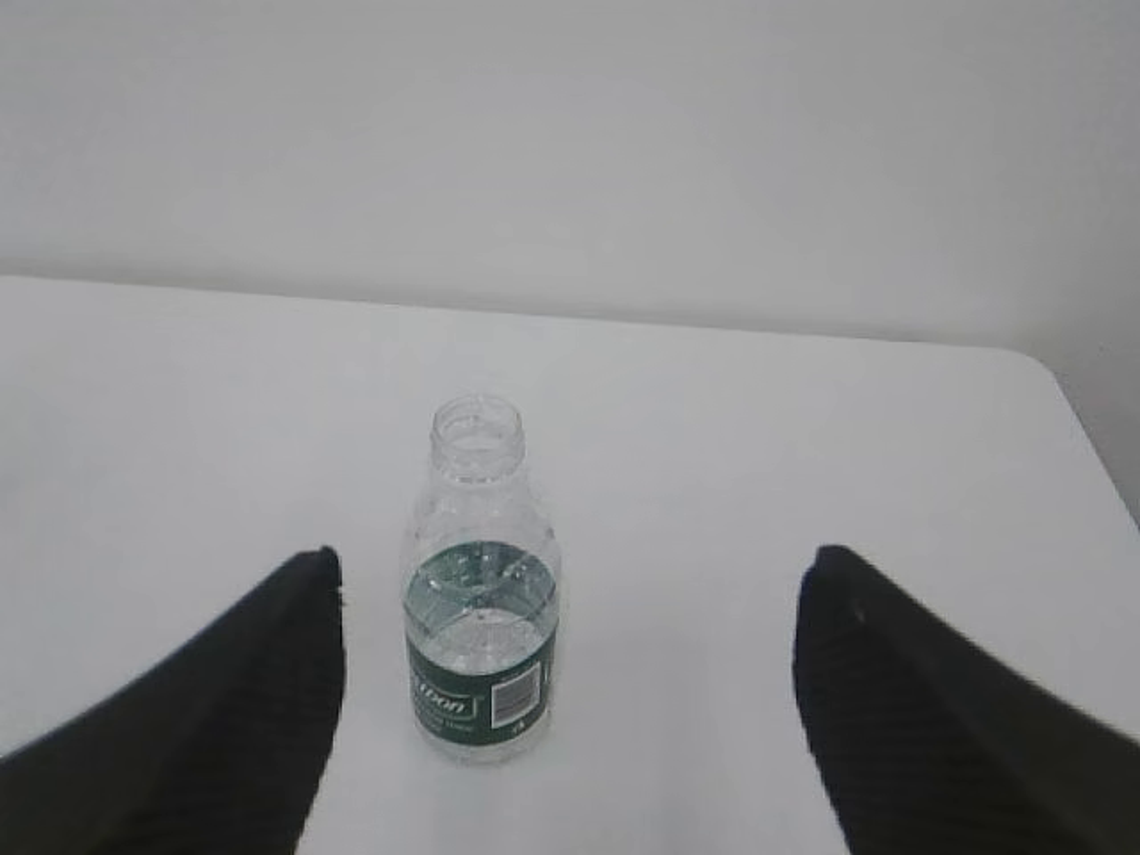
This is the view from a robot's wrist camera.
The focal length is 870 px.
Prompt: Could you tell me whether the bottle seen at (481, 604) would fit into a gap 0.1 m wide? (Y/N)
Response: Y

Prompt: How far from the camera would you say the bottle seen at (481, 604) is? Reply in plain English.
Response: Looking through the camera, the bottle seen at (481, 604) is about 299 mm away.

